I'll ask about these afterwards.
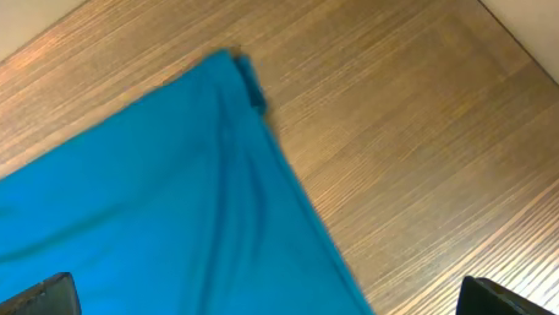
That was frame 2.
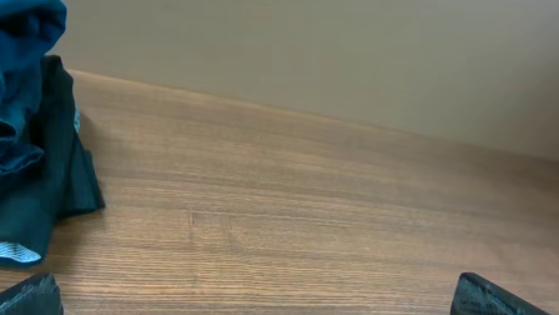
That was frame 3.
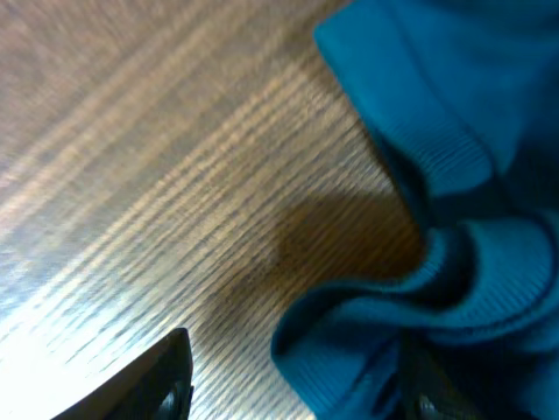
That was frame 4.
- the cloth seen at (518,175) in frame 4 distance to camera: 10cm
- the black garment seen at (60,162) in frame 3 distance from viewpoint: 29cm
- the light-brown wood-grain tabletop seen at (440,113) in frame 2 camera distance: 45cm
